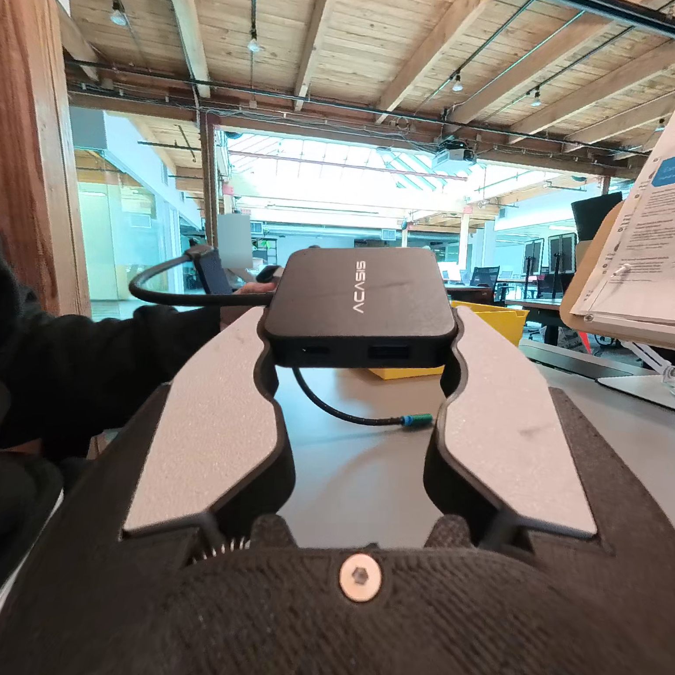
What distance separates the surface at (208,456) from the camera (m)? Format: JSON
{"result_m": 0.074}
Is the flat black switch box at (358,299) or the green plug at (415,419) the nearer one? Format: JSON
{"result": "flat black switch box"}
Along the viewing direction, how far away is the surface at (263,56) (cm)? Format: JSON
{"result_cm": 421.1}
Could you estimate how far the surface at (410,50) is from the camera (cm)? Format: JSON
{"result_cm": 395.6}
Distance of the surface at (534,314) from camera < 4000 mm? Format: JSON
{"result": true}
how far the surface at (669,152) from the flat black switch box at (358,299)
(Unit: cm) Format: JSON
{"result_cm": 67.4}
